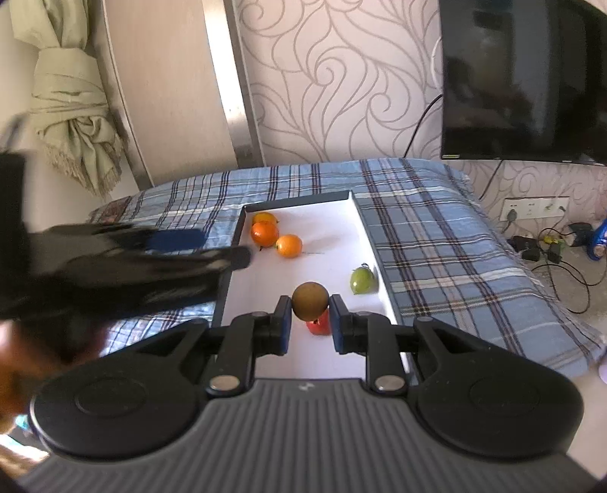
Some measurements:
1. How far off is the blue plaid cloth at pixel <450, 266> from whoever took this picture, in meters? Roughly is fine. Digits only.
0.33
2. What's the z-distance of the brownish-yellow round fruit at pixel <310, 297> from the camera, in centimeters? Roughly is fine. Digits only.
13
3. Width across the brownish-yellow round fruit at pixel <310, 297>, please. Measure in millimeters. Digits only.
17
